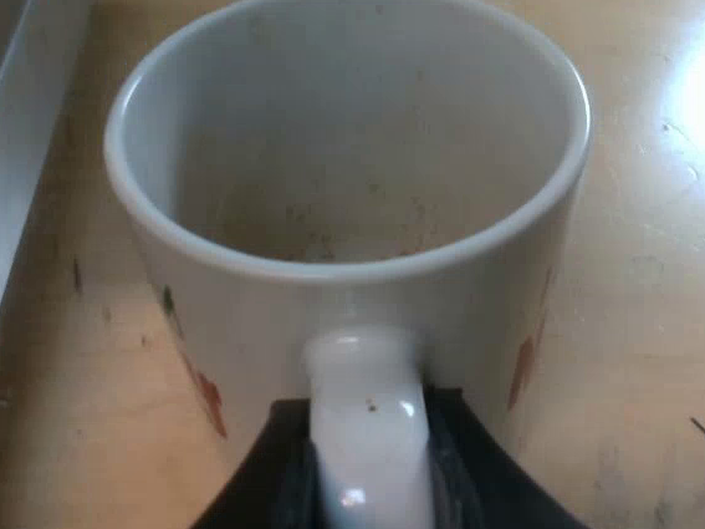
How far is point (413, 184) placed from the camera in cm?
18.0

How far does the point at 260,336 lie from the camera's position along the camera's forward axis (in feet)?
0.39

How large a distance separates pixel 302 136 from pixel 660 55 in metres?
0.19

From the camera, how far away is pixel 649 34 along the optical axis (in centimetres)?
30.5

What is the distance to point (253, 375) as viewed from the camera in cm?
12.6

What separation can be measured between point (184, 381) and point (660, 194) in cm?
16.0

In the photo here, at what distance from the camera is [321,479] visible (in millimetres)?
91

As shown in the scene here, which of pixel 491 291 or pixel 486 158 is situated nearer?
pixel 491 291

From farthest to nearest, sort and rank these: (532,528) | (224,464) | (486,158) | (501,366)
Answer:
(224,464)
(486,158)
(501,366)
(532,528)

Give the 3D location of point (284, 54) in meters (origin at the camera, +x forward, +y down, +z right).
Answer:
(0.159, -0.044, -0.014)

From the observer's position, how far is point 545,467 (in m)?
0.19

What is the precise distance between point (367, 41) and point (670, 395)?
120 millimetres

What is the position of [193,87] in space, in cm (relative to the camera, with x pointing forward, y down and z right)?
(15.2, -3.5, -3.2)

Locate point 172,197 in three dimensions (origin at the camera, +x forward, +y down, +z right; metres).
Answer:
(0.151, -0.013, -0.036)

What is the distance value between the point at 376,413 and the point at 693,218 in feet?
0.58

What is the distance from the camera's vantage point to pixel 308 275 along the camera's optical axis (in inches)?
4.27

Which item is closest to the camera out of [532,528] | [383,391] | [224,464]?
[532,528]

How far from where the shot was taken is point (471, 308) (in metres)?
0.12

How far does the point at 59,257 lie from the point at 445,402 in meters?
0.18

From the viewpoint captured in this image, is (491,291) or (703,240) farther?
(703,240)

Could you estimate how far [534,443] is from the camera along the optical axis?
0.19m

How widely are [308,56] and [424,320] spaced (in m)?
0.07

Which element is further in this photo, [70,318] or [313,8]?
[70,318]
